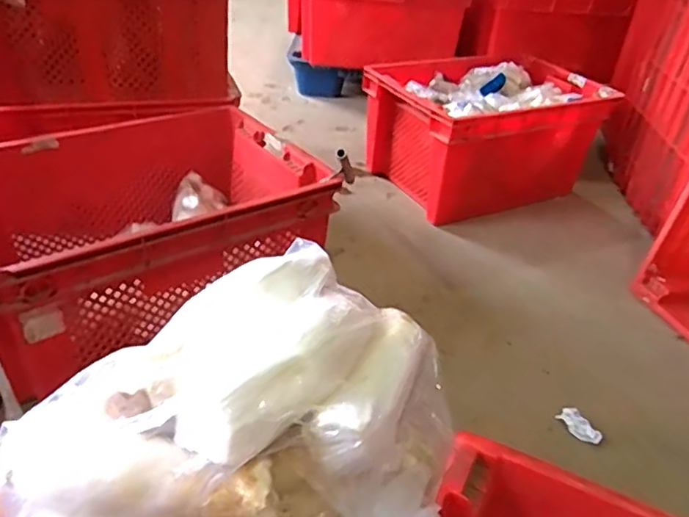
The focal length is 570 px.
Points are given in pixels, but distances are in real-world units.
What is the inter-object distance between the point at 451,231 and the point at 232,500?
135.7cm

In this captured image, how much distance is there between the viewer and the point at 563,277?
1408 mm

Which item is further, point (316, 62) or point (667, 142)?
point (316, 62)

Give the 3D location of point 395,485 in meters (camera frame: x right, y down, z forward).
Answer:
(0.019, 0.084, 0.212)

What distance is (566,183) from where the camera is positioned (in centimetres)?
167.2

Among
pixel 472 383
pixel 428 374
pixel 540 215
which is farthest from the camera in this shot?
pixel 540 215

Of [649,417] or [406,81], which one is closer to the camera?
[649,417]

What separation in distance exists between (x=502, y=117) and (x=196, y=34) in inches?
28.44

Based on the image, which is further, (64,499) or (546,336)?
(546,336)

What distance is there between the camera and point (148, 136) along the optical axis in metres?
1.167

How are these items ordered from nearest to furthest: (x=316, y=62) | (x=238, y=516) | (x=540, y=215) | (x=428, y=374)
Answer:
(x=238, y=516)
(x=428, y=374)
(x=540, y=215)
(x=316, y=62)

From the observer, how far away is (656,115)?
61.87 inches

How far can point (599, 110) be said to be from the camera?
1.529 metres

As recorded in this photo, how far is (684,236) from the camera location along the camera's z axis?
1245mm

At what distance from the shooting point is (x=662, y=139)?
1519 mm

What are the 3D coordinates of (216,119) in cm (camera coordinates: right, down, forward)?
(-27.6, -30.0, 123.4)

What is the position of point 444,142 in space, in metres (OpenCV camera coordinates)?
(0.237, -0.276, 1.359)

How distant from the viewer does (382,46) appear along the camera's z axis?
78.78 inches

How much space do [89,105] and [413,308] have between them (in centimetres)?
80.8

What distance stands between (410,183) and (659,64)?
75.0 centimetres

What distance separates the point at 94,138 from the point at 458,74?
1042mm

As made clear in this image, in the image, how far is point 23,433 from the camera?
209 mm

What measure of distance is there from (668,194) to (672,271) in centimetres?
29.3
